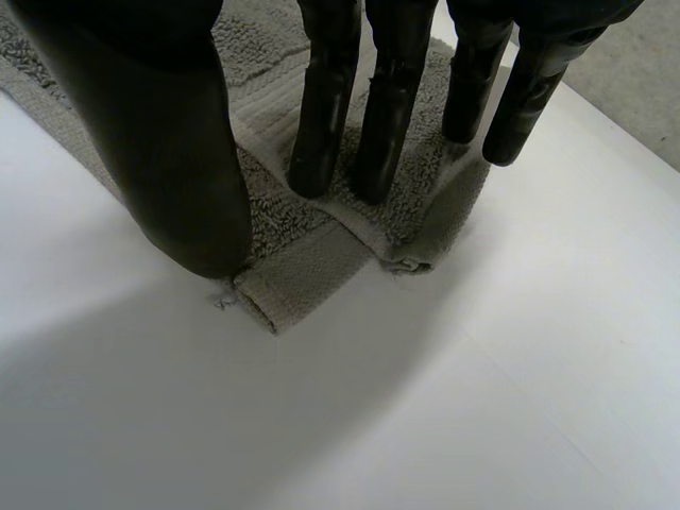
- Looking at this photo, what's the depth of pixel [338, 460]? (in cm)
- around 20.5 centimetres
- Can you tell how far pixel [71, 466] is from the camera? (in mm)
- around 181 millimetres
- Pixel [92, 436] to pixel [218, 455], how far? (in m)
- around 0.057 metres
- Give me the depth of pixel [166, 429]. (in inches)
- around 7.7 inches
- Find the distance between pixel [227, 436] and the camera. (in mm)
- around 201 millimetres
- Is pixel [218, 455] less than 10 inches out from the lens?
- yes
